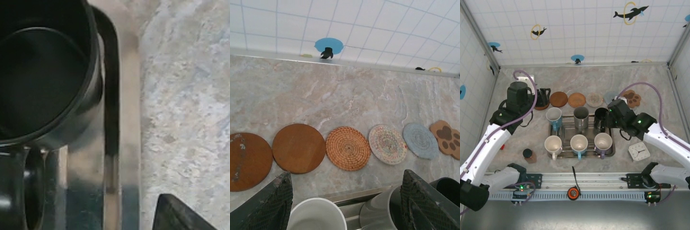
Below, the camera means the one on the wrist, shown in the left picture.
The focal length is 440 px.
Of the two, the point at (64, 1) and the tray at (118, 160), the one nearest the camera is the point at (64, 1).
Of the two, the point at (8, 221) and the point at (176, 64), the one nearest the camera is the point at (8, 221).
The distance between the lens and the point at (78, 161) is 10 in.
